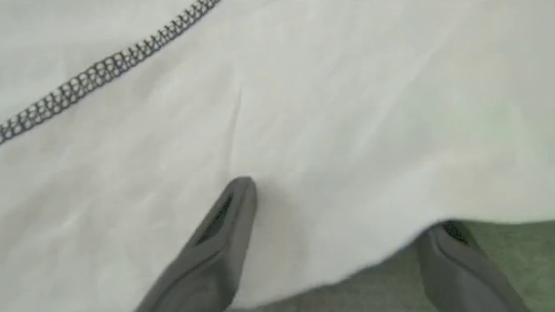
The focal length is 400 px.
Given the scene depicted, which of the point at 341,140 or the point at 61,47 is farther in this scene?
the point at 61,47

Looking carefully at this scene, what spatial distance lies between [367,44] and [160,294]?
78 mm

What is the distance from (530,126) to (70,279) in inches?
5.01

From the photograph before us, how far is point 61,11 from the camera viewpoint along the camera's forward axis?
0.143 meters

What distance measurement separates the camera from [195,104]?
119 mm

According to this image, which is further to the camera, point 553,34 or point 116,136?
point 116,136

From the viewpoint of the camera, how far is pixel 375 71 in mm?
104

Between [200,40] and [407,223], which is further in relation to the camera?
[200,40]

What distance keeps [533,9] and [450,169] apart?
4.9cm

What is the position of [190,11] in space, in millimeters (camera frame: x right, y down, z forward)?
(-27, -45, 128)

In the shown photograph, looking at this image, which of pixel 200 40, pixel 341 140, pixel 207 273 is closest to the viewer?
pixel 207 273

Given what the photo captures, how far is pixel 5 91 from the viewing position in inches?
5.58

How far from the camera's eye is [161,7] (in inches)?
5.19

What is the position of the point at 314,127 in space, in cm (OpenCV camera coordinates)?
(1.0, -0.7, 10.5)

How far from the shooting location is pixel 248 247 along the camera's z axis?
0.104 m

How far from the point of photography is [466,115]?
0.313 feet

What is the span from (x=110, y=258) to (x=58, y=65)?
0.216 feet

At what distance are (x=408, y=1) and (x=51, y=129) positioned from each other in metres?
0.113

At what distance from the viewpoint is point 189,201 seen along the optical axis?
0.369ft

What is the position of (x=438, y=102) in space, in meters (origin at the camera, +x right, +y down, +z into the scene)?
(0.040, -0.013, 0.097)

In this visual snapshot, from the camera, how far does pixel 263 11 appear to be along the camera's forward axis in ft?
0.394

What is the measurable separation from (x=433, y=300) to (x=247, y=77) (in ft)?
0.246

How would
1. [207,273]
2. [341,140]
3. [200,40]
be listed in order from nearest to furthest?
[207,273]
[341,140]
[200,40]
